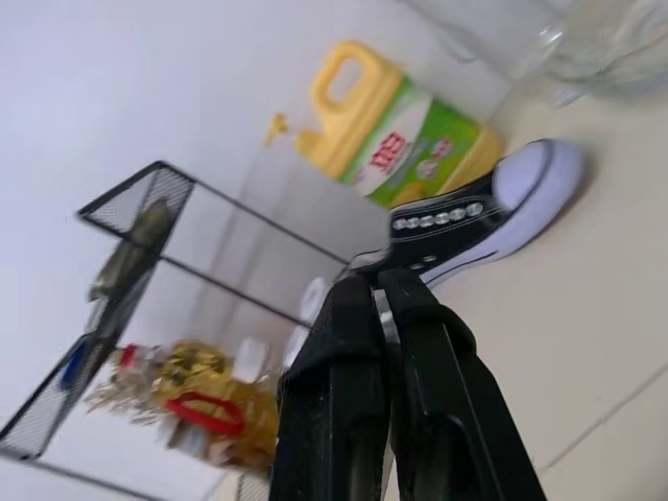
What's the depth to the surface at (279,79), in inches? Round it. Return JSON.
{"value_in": 20}
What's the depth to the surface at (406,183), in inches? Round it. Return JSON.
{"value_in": 18}
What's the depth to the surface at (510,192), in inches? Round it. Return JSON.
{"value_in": 14}
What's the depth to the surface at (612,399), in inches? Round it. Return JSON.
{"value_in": 9}
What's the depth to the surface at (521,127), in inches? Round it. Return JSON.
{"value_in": 18}
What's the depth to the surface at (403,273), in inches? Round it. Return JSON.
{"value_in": 4}
